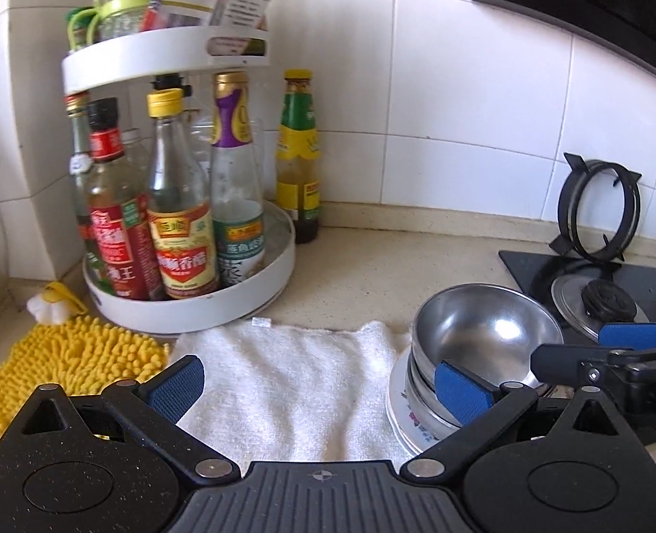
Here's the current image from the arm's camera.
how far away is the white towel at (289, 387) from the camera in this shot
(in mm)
Its depth is about 318 mm.
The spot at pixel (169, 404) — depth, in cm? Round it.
Depth: 10 cm.
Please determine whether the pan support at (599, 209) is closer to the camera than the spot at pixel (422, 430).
no
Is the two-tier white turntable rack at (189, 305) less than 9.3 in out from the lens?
no
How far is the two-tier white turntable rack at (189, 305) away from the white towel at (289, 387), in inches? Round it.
Somewhere around 5 in.
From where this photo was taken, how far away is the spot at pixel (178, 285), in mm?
It's roughly 341 mm from the lens.
